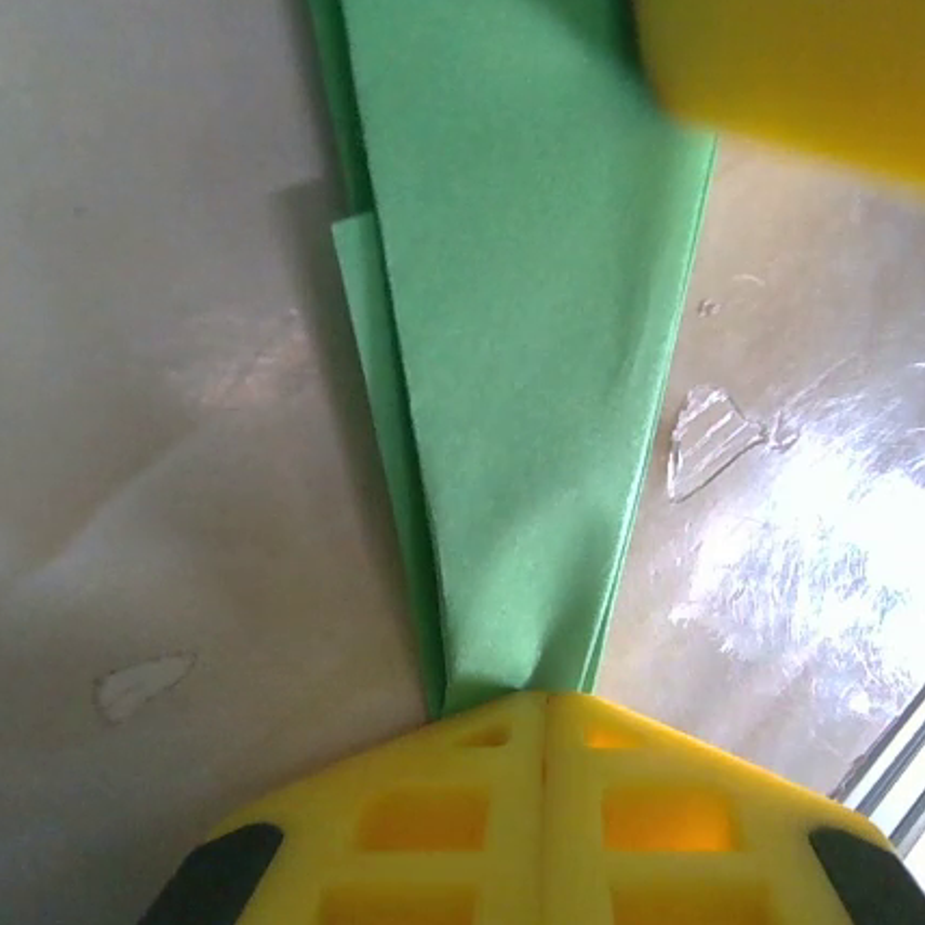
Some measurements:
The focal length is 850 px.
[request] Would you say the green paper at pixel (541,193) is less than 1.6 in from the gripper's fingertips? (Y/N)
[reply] N
